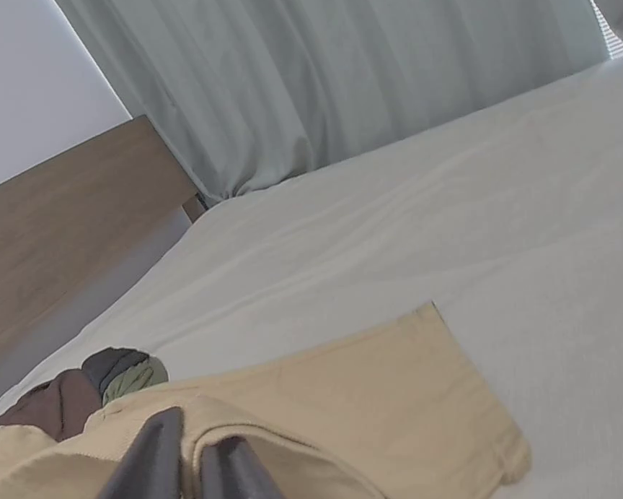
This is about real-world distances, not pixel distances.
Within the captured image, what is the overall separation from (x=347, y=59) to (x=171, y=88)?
650 mm

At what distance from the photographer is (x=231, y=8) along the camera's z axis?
1.01m

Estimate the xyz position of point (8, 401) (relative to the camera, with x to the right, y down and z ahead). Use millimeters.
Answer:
(-665, 377, 644)

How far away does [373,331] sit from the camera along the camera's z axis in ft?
1.51

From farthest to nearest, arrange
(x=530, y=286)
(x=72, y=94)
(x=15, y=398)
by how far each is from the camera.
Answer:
(x=72, y=94) → (x=15, y=398) → (x=530, y=286)

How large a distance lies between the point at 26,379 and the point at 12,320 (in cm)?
17.6

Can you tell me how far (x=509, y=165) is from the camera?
25.97 inches

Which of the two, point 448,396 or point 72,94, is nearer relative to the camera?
point 448,396

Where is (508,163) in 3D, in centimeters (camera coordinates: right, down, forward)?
(36.4, -14.4, 67.0)

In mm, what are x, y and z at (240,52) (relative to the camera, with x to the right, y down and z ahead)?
(-202, -640, 1117)

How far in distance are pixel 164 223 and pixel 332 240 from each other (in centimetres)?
81.1

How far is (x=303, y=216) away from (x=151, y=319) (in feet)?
1.43

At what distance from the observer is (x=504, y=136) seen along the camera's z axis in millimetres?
777

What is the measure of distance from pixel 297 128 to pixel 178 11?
574 mm

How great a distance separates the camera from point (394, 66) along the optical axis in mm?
1033

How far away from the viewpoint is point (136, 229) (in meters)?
1.18

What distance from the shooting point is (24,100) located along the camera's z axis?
959 mm

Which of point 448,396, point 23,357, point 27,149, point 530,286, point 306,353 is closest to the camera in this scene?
point 448,396

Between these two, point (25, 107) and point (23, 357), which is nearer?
point (23, 357)

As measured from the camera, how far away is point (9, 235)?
2.660 feet

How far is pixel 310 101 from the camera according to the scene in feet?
3.83

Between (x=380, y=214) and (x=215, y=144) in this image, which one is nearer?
(x=380, y=214)

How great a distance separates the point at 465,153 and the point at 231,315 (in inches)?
23.08
